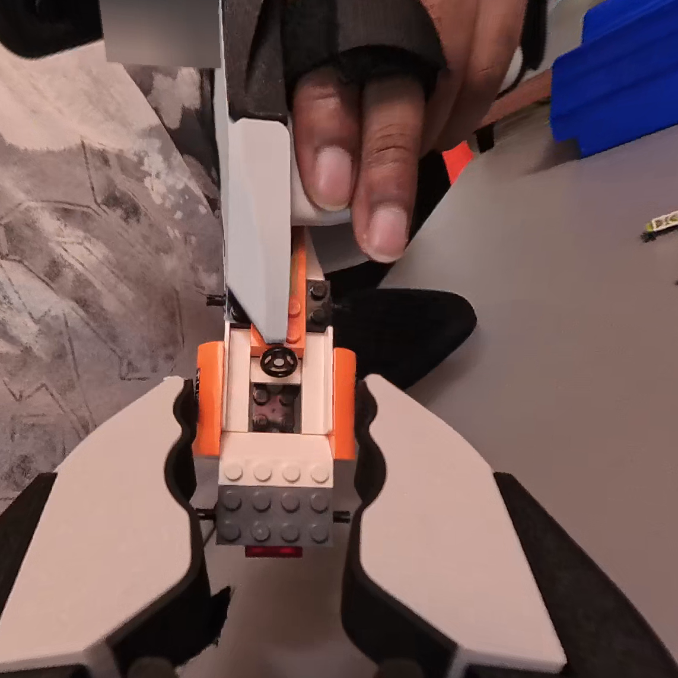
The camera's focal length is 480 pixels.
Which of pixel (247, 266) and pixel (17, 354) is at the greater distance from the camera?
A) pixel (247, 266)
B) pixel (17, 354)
B) pixel (17, 354)
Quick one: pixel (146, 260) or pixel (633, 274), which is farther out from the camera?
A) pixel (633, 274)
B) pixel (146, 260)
A) pixel (633, 274)
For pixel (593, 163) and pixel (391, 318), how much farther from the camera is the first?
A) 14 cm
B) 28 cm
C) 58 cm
A) 14 cm
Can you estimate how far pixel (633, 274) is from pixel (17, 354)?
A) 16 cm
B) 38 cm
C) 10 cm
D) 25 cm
B) 38 cm
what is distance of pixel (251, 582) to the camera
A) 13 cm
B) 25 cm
B) 25 cm
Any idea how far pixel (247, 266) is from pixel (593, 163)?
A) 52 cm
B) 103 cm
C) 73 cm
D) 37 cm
A) 52 cm
